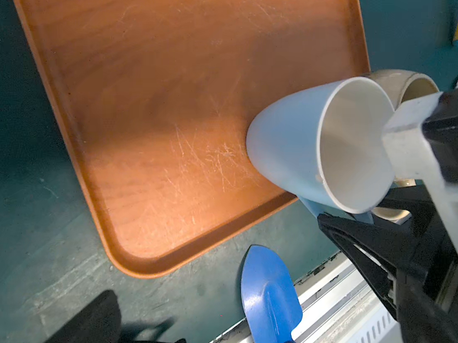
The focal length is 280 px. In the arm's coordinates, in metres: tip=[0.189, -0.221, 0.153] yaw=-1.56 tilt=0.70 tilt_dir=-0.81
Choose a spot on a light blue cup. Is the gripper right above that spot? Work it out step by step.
Light blue cup: at (313, 139)
Going straight down, the gripper lands at: (156, 208)
Gap right in the image ~ 0.073 m
Gap up in the image ~ 0.049 m
Image right, in the arm's axes = (cos(yaw), sin(yaw)) = (cos(-1.56), sin(-1.56)) = (0.011, -1.000)
Image up, in the arm's axes = (-sin(yaw), cos(yaw)) = (1.000, 0.011)
Move = gap right * image right + gap up * image up = 0.073 * (0.011, -1.000) + 0.049 * (1.000, 0.011) = (0.050, -0.072) m
New position = tip + move = (0.189, -0.221) + (0.050, -0.072) = (0.239, -0.293) m
Length of the move = sqrt(0.050**2 + (-0.072)**2) = 0.088 m
Lined up (within 0.02 m)? 0.088 >= 0.02, so no
